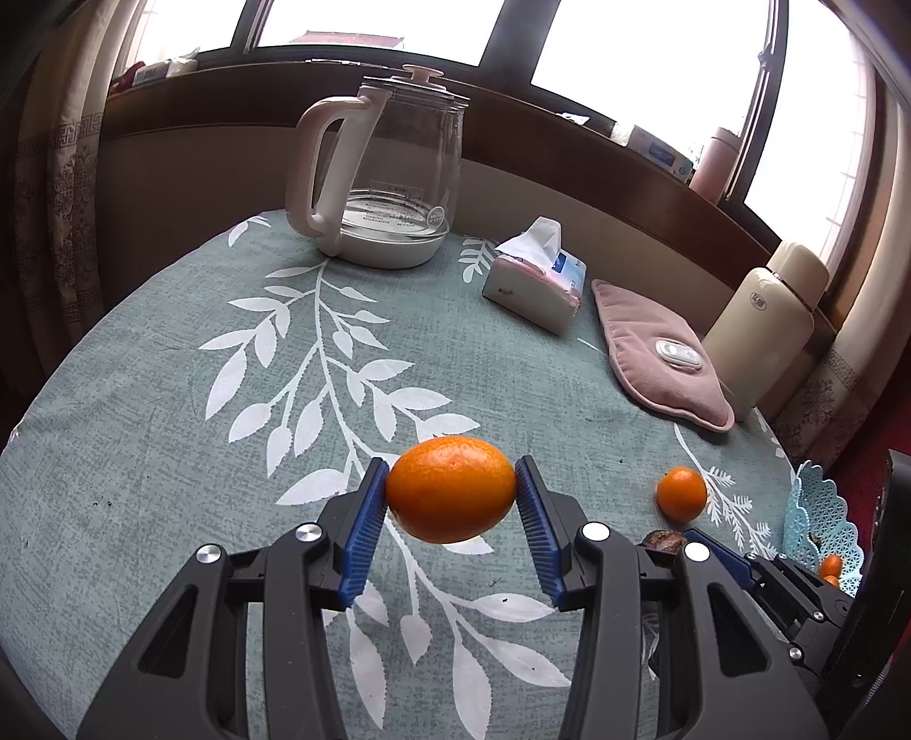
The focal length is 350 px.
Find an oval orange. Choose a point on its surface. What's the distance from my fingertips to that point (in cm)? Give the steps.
Where the fingertips would meet: pixel (451, 467), depth ~ 13.1 cm
Oval orange: pixel (451, 490), depth ~ 10.3 cm
Ahead = object depth - fingertip depth = 10.3 - 13.1 = -2.8 cm
Right of the fingertips ~ 0.0 cm
Down from the fingertips ~ 0.0 cm
Straight-line distance = sqrt(ahead**2 + right**2 + down**2) = sqrt((-2.8)**2 + 0.0**2 + 0.0**2) = 2.8 cm
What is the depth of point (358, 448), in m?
0.178
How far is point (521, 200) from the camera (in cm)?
47.1
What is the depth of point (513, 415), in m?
0.232
